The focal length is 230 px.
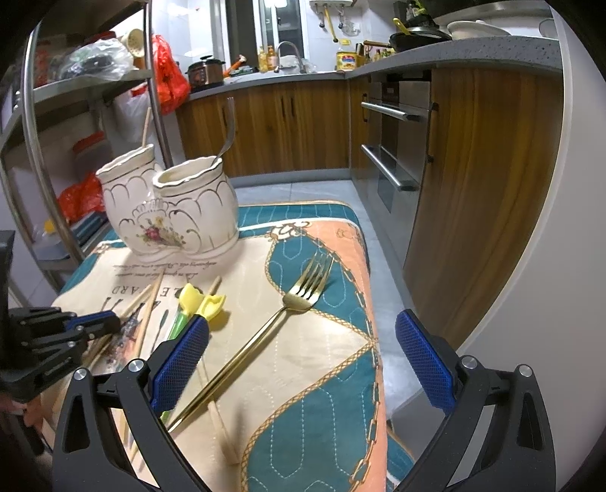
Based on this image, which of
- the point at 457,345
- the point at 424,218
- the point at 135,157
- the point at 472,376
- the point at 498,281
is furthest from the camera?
the point at 424,218

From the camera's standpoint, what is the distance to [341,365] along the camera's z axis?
5.70 inches

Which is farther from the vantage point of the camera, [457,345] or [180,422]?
[457,345]

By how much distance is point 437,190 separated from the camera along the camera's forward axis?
47.1 cm

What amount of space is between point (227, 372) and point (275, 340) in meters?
0.045

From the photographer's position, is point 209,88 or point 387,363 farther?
point 209,88

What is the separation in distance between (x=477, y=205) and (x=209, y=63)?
1.802 metres

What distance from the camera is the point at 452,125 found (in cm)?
35.1

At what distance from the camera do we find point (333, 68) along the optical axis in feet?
4.913

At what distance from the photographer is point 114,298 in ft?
0.667

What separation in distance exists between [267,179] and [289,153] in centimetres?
25.6

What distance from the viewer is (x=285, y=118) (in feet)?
4.460

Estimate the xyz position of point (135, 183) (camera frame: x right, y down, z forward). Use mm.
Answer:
(-180, -72, 194)

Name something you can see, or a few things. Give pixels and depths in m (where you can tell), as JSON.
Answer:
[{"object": "patterned cloth", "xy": [322, 379], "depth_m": 0.138}, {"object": "holder", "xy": [170, 212], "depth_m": 0.202}, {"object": "metal shelf rack", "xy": [44, 122]}, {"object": "gold fork", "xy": [272, 322], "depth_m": 0.174}, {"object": "tiled floor", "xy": [373, 234], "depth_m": 1.122}]

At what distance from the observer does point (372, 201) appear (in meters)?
1.098

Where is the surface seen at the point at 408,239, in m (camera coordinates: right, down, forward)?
(0.327, -0.034, 0.673)

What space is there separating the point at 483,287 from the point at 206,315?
42.1 centimetres

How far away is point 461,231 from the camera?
1.277 ft
